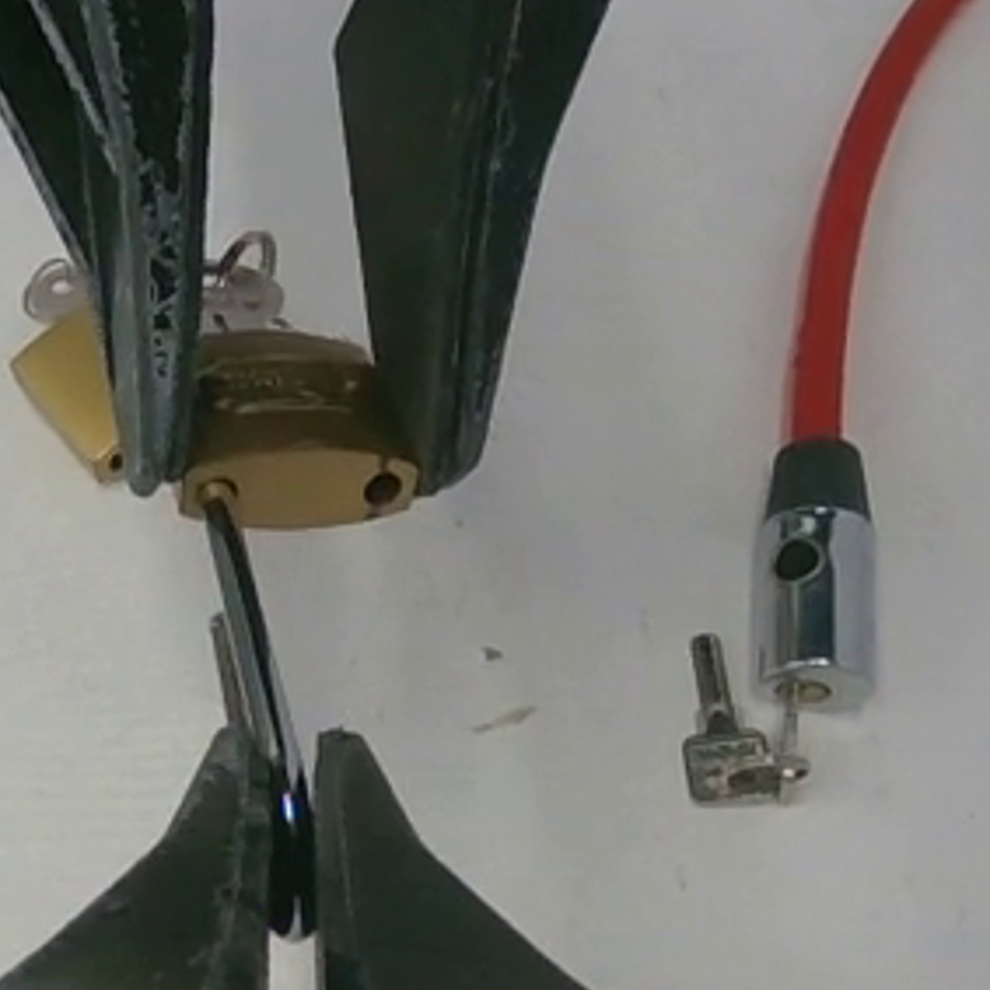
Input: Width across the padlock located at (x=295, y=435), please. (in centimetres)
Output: 2.5 cm
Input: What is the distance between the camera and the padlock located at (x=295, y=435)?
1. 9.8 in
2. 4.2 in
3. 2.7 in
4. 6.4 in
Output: 4
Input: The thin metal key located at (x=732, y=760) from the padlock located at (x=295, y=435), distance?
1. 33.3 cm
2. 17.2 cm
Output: 2
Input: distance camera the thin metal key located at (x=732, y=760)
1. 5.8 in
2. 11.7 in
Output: 2
